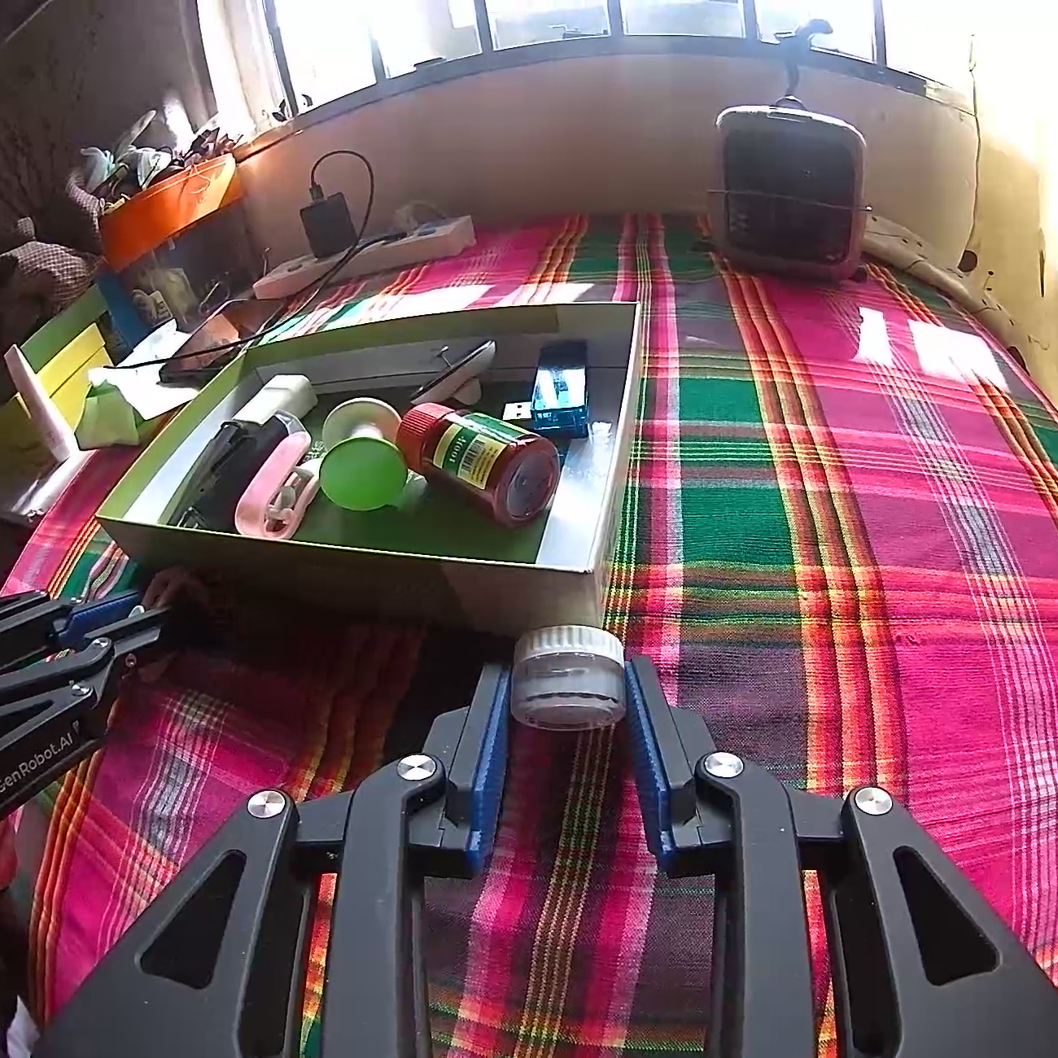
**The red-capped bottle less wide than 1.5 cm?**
Nope

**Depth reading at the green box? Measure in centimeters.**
Approximately 12.9 cm

